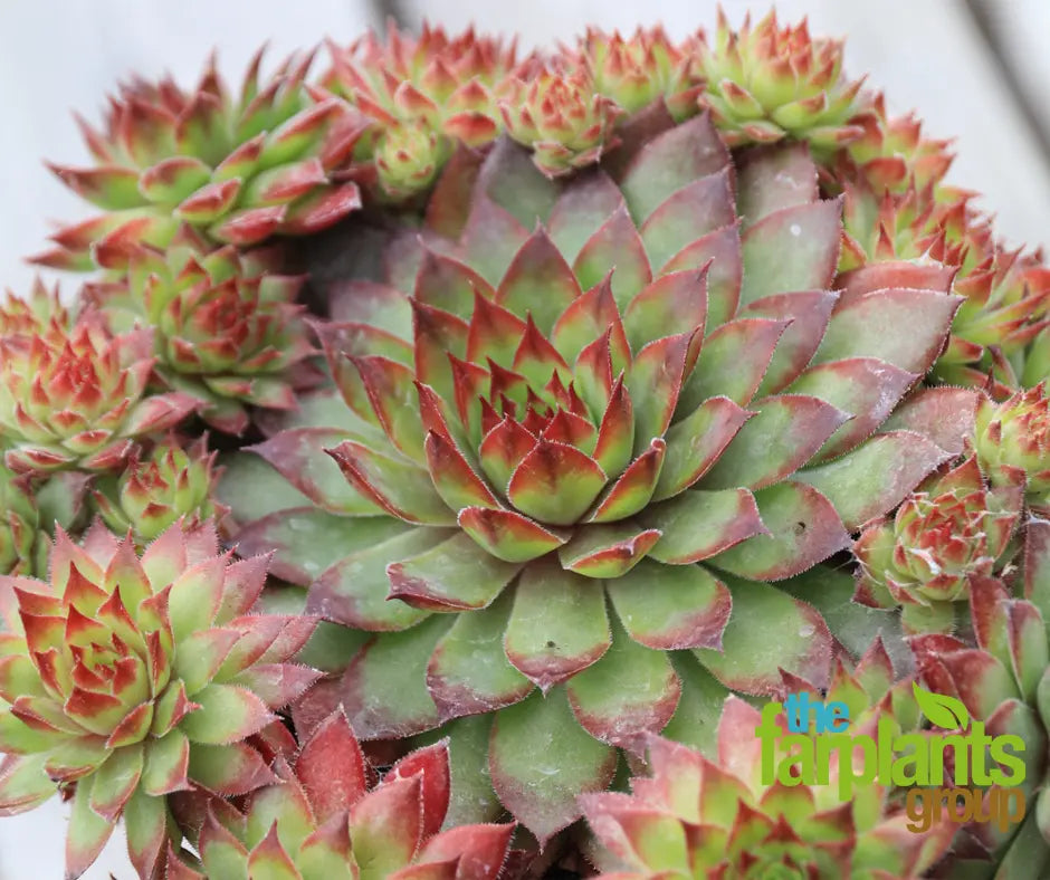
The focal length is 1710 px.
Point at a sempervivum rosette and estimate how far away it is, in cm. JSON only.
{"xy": [595, 448], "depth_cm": 20.7}
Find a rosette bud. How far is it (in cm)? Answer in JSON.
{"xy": [211, 164], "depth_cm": 24.1}
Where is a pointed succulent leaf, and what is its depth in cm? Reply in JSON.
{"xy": [535, 767], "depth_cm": 19.8}
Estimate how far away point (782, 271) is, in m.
0.22
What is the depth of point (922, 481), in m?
0.20
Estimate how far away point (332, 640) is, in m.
0.21
